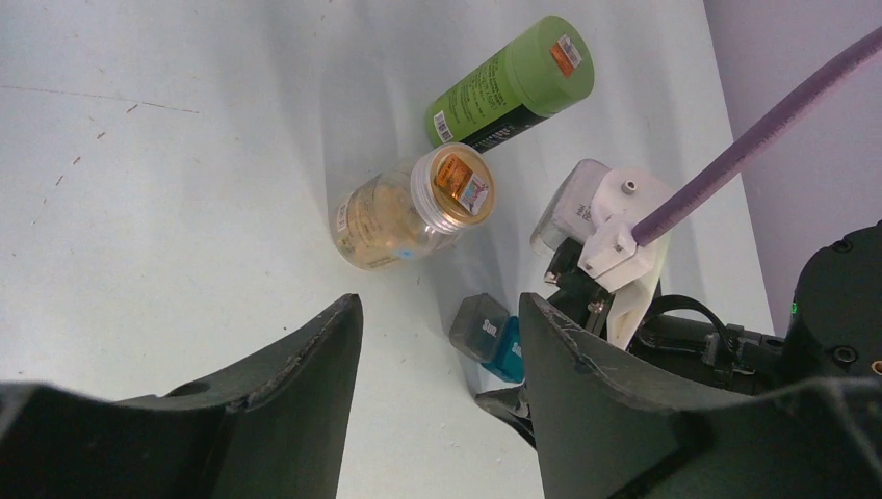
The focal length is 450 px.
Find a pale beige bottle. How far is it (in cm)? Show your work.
Location: (412, 210)
Edge pixels: (395, 170), (432, 251)
Apparent span = sqrt((432 - 395)^2 + (251 - 170)^2) = 89 px
Actual span: about 4.2 cm
Depth = focal length * actual span / apparent span = 450 * 4.2 / 89 = 21.2 cm
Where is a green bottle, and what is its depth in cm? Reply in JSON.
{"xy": [534, 78], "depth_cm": 23.9}
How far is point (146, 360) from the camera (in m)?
0.195
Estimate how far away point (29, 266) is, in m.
0.179
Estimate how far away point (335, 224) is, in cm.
25.4
